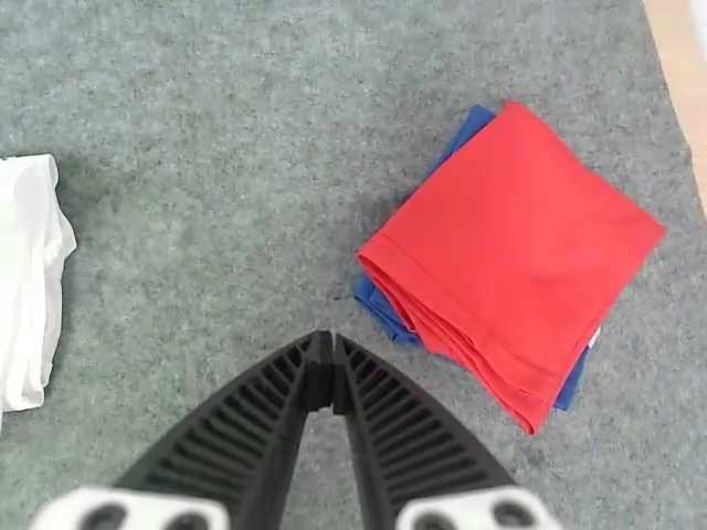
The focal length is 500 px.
In this picture, how far from the camera is the square-folded red shirt at (518,265), in centimeters? Answer: 31.4 centimetres
how far away is the spot at pixel (396,55) from the camera in this shot
In centimeters, please. Answer: 36.2 centimetres
Which one's nearer, the spot at pixel (589,405) or the spot at pixel (70,432)? Answer: The spot at pixel (70,432)
Where along the depth axis is the spot at pixel (354,214), counting from the camera, in centimeters? Answer: 33.6 centimetres
Tell me the distance from the viewpoint to the felt-like grey table cover at (221,110). In centimeters, please. Answer: 32.8 centimetres
